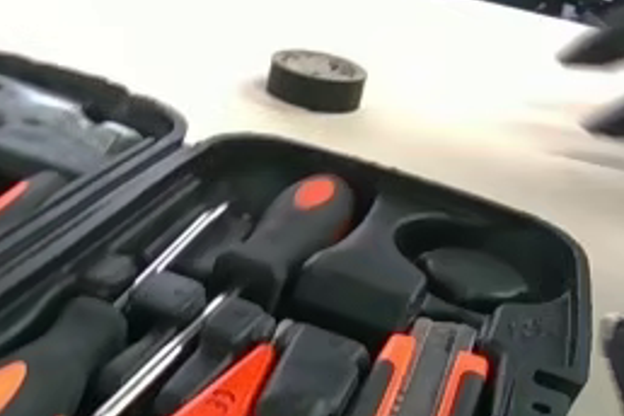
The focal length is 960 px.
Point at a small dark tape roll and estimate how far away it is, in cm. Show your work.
Position in the image: (318, 81)
Opposite edges: (272, 72), (362, 92)
Size in pixels = √((362 − 272)² + (92 − 72)²) = 92 px
Real size ≈ 4.6 cm
Depth = focal length × real size ÷ size in pixels = 960 × 4.6 ÷ 92 = 48.0 cm
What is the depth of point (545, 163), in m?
0.447
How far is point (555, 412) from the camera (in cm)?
22.9
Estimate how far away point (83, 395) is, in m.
0.224
